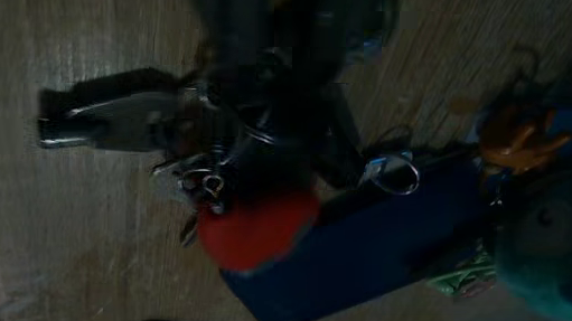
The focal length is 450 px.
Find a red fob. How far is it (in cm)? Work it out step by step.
Position in the image: (256, 225)
Edge pixels: (203, 244), (315, 219)
Span in pixels = sqrt((315 - 203)^2 + (244 - 219)^2) = 115 px
True span ≈ 3.7 cm
Depth = focal length * true span / span in pixels = 450 * 3.7 / 115 = 14.5 cm
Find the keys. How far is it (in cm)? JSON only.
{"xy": [215, 159], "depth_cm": 12.7}
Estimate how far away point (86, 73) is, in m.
0.11
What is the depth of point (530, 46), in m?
0.14
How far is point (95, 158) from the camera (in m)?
0.13
